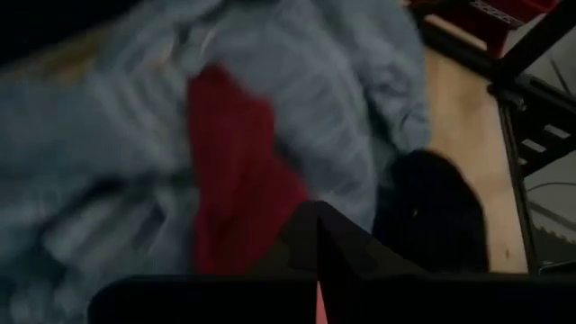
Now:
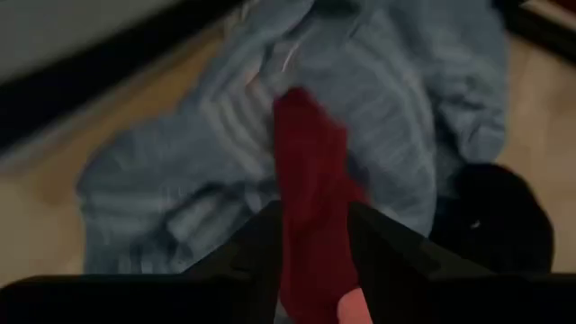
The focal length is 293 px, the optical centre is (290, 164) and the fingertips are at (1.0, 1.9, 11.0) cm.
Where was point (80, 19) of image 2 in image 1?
out of view
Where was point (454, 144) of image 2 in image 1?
[387, 134]
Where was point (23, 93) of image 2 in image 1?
out of view
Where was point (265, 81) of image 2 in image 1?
[178, 64]
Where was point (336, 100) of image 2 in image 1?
[260, 82]
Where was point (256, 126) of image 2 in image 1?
[167, 111]
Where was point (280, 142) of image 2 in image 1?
[196, 126]
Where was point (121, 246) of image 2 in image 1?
out of view
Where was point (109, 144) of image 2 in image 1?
out of view
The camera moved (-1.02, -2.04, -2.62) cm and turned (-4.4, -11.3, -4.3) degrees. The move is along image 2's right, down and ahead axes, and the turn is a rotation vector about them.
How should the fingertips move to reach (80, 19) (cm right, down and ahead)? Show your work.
Match in image 1: out of view, so can't triangulate
Estimated depth ≈ 19.0 cm
Right of the camera ≈ -13.8 cm
Down from the camera ≈ -9.6 cm
From the fingertips = (right, down, depth) - fingertips = (-13.8, -9.6, 19.0) - (1.0, 1.9, 11.0) = (-14.8, -11.5, 8.0) cm
Between the fingers? no
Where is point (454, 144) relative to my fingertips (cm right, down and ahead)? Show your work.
Match in image 1: (387, 134)
Lens distortion: small
With the camera's turn undone = (387, 134) rotated by (4.4, 11.3, 4.3) degrees = (461, 118)
Parallax in y = 118 - 144 = -26 px
Pixels from centre = 118 - 164 = -46 px
Depth = (focal length · move down - pixels from centre · move ahead) / parallax = (293 · (-2.04) - (-46) · (-2.62)) / (-26) = (-597.72 - 120.52) / (-26) = -718.24 / (-26) = 27.6 cm
Right of the camera ≈ 15.6 cm
Down from the camera ≈ -2.0 cm
From the fingertips = (right, down, depth) - fingertips = (15.6, -2.0, 27.6) - (1.0, 1.9, 11.0) = (14.6, -3.9, 16.6) cm
Between the fingers? no
